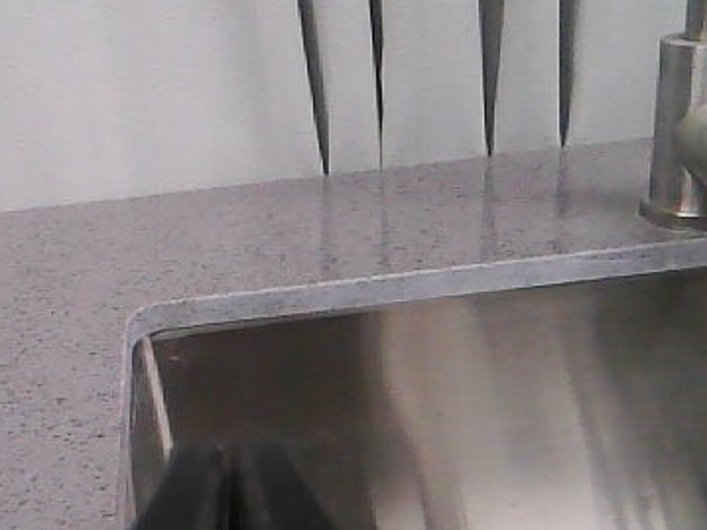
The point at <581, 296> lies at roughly 19.4 inches from the camera.
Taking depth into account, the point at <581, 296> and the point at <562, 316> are 0.5 inches apart.
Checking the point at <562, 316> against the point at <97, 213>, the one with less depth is the point at <562, 316>.
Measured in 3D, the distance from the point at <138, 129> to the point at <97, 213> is 2.3 inches.
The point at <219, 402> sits 18.2 inches from the camera.
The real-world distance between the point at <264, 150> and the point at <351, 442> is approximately 8.2 inches.
